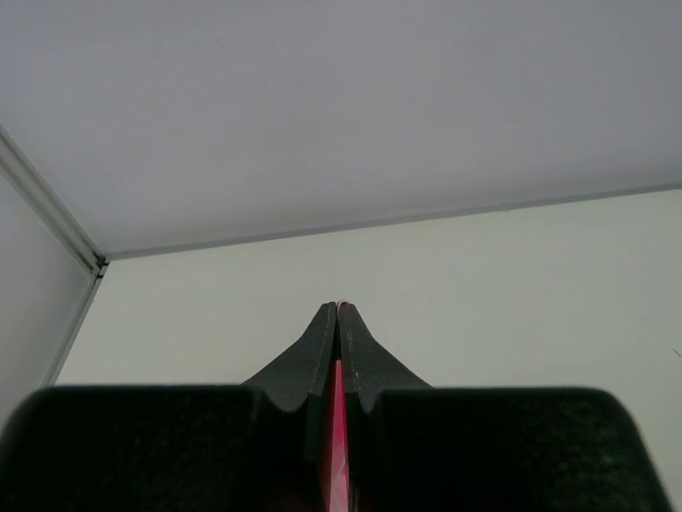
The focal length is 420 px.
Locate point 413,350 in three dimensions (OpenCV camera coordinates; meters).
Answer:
(0.090, 0.113, 0.539)

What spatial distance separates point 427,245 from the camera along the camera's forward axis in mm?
661

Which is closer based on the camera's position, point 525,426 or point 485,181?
point 525,426

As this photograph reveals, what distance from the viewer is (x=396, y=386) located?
3.00 inches

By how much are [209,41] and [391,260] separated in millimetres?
389

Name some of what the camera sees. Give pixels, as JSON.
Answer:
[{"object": "pink fabric", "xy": [339, 428]}]

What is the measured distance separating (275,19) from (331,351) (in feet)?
1.721

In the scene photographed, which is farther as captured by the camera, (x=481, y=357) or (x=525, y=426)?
(x=481, y=357)

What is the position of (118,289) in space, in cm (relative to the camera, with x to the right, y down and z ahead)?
(-37.4, 4.4, 69.0)

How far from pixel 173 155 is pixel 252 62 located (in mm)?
193

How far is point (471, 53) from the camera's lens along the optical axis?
0.547 meters

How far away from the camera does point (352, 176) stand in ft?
2.217

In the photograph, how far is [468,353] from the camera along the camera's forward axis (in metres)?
0.526

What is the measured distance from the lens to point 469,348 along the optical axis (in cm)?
53.1

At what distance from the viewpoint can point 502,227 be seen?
2.187ft

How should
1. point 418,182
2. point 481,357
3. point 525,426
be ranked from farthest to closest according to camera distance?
1. point 418,182
2. point 481,357
3. point 525,426

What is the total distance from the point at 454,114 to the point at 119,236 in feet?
1.977

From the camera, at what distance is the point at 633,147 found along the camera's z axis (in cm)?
66.3
